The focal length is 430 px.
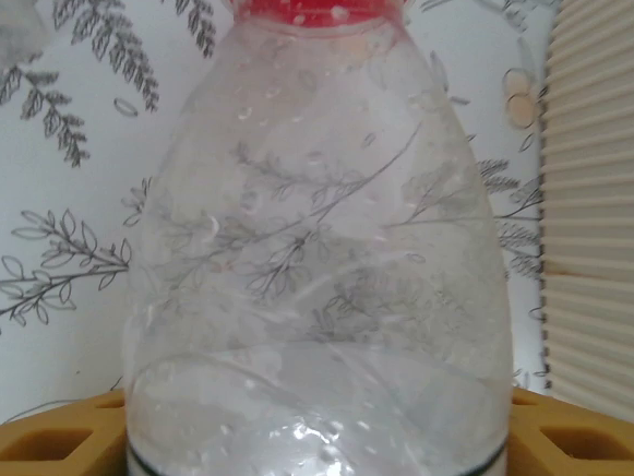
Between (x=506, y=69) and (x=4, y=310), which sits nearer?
(x=4, y=310)

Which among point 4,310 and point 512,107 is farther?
point 512,107

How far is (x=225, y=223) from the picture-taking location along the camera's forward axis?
9.3 cm

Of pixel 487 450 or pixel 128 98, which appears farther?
pixel 128 98

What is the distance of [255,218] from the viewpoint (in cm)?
9.5

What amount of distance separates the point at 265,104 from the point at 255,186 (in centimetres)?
2.0

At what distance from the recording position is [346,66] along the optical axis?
0.105 meters

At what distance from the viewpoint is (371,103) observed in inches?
4.18

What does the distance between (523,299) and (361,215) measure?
2.47 inches

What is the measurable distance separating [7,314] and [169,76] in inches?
2.41

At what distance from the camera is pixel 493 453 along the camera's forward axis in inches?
2.55

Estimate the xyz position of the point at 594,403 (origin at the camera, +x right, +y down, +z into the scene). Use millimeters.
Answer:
(74, 44, 113)

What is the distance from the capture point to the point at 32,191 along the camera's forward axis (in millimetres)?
88

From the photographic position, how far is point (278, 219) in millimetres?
96

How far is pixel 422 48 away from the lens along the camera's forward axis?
0.115m

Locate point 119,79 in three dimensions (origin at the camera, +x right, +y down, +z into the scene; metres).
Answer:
(-0.043, -0.034, 0.093)
